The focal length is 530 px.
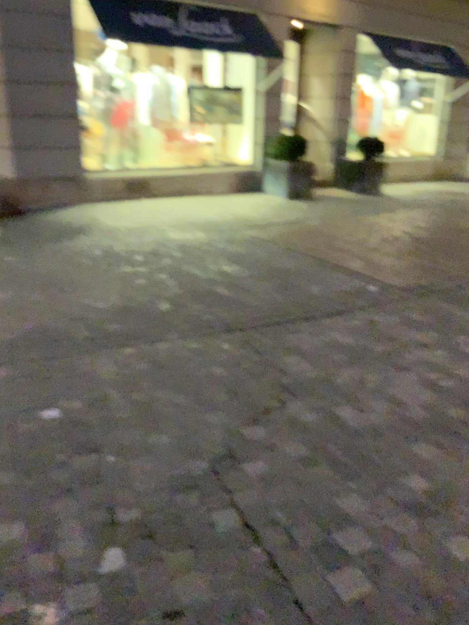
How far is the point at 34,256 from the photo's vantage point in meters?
4.78

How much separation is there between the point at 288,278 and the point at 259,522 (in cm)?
292

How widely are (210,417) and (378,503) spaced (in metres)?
0.83

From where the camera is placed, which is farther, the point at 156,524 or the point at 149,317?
the point at 149,317

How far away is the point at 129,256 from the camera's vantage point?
491 centimetres

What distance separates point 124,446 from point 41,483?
1.15 ft

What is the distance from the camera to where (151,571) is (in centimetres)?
158

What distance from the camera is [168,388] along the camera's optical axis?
265 centimetres

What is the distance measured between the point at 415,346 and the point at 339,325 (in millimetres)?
526

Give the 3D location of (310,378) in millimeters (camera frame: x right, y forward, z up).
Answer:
(409, 2814, -388)

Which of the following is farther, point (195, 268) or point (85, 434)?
point (195, 268)

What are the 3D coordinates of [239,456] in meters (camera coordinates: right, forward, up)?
(0.02, 2.13, -0.61)

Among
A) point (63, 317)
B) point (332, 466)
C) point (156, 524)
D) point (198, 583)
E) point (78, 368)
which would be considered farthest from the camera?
point (63, 317)

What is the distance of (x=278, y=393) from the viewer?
2646mm

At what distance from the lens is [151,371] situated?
282 centimetres

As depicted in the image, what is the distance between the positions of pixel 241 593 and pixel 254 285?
2.95 meters

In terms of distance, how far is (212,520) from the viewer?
70.5 inches

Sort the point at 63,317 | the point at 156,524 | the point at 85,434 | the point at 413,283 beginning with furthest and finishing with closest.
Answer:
the point at 413,283 → the point at 63,317 → the point at 85,434 → the point at 156,524

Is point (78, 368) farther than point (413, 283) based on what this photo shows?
No

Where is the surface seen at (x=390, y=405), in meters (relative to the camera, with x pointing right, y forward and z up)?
(0.76, 2.56, -0.48)

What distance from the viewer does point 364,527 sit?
1.77 m

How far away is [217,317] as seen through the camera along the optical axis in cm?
361

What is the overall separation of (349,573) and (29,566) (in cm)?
96
